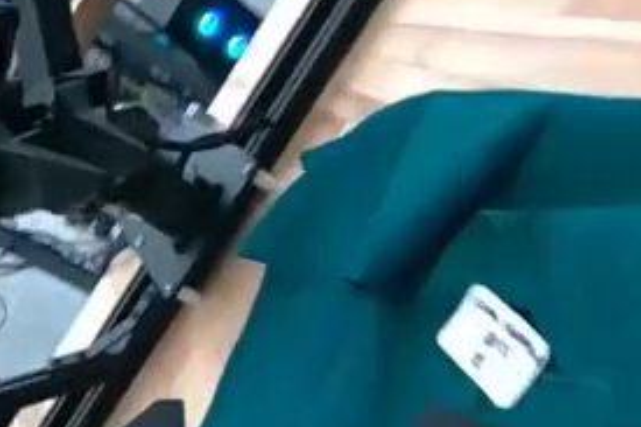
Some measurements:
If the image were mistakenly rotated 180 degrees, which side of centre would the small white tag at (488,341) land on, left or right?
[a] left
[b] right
a
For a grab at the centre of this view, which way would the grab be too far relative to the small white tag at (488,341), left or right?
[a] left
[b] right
a
